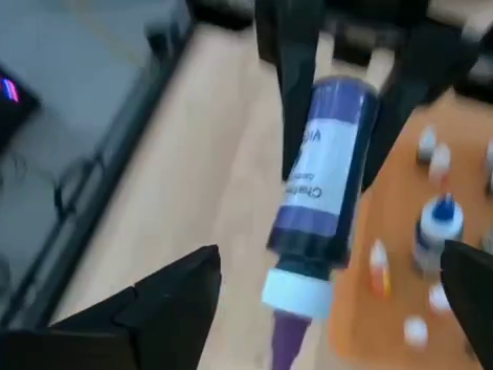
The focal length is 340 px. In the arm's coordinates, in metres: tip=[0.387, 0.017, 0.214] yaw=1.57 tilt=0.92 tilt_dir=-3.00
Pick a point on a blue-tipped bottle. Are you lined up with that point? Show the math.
Blue-tipped bottle: pixel (439, 226)
Going straight down, the gripper lands at: (332, 266)
Gap right in the picture ≈ 0.066 m
Gap up in the picture ≈ 0.061 m
Picture right, in the arm's axes = (cos(yaw), sin(yaw)) = (cos(1.57), sin(1.57)) = (0.001, 1.000)
Picture up, in the arm's axes = (-sin(yaw), cos(yaw)) = (-1.000, 0.001)
Move = gap right × picture right + gap up × picture up = 0.066 × (0.001, 1.000) + 0.061 × (-1.000, 0.001) = (-0.061, 0.066) m
Goal = tip + move = (0.387, 0.017) + (-0.061, 0.066) = (0.326, 0.083) m
Distance to move = √((-0.061)² + 0.066²) = 0.090 m
Lined up (within 0.02 m)? 0.090 ≥ 0.02, so no
